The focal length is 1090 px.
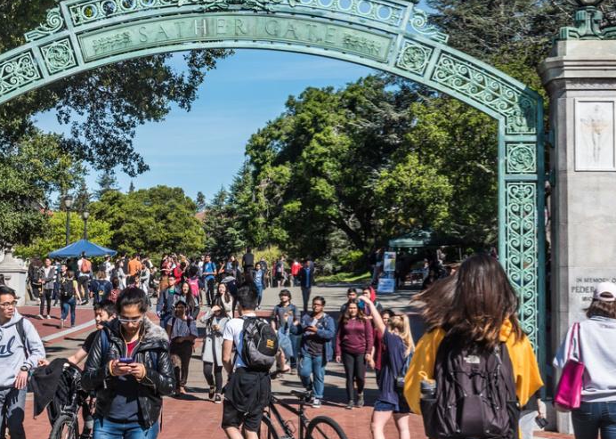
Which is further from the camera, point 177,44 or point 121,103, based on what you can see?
point 121,103

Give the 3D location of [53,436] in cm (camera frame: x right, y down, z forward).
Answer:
(-201, 172, 859)

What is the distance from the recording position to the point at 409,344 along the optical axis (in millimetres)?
11935

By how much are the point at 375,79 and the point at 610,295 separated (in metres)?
49.1

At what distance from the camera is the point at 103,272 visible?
3416 cm

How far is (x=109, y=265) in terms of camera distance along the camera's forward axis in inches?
1623

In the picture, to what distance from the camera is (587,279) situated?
12132 millimetres

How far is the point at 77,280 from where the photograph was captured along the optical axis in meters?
38.9

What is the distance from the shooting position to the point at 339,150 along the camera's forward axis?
188 feet

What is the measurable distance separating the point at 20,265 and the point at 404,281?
61.0 feet

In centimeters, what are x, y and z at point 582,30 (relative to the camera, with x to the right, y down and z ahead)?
(309, -213, 1242)

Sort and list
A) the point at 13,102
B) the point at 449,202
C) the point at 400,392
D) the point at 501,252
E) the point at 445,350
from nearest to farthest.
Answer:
the point at 445,350, the point at 400,392, the point at 501,252, the point at 13,102, the point at 449,202

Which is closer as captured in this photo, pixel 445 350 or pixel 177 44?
pixel 445 350

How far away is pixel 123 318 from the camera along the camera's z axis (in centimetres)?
654

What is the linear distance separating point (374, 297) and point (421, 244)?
21504 millimetres

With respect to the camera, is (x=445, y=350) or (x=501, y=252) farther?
(x=501, y=252)

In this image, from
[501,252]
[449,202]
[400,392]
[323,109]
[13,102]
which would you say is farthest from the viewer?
[323,109]

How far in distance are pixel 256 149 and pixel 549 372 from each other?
61.6 m

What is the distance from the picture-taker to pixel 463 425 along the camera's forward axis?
4909 millimetres

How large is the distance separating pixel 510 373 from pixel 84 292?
34729mm

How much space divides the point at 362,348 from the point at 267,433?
4.95m

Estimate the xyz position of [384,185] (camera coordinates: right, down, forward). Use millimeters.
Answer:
(3120, -1393, 45087)

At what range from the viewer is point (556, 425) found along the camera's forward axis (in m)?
12.3
